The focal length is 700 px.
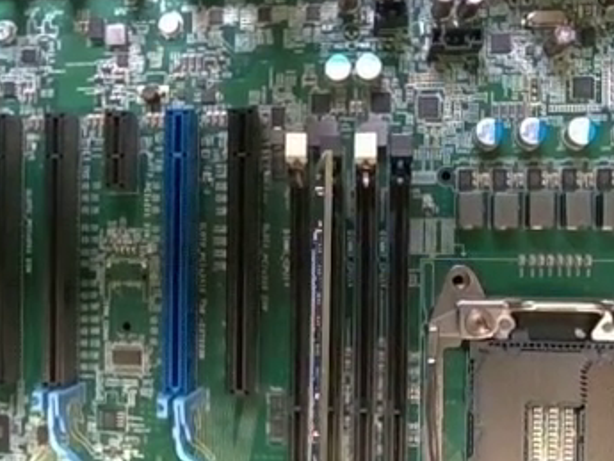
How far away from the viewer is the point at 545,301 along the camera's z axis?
0.708 feet

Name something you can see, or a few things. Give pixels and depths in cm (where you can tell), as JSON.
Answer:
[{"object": "thin green ram stick", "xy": [323, 353]}, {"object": "silver processor socket", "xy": [559, 431], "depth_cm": 21.6}]

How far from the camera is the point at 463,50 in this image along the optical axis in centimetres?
21.7

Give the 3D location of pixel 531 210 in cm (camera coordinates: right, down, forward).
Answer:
(6.7, -0.6, 21.5)

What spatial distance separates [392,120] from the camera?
224 mm

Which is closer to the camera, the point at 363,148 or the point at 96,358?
the point at 363,148

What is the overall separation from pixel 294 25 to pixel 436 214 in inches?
2.98

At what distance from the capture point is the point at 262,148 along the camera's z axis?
227 mm

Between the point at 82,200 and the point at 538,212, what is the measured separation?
0.15m

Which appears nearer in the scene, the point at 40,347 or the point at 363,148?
the point at 363,148

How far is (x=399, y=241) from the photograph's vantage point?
8.64 inches

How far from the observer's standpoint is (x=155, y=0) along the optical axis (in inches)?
9.14

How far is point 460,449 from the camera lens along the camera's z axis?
0.22m

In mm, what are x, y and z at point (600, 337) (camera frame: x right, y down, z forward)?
(88, 32, 215)

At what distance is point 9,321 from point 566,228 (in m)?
0.18

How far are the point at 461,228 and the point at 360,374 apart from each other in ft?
0.18

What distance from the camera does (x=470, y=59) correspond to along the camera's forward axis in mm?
223
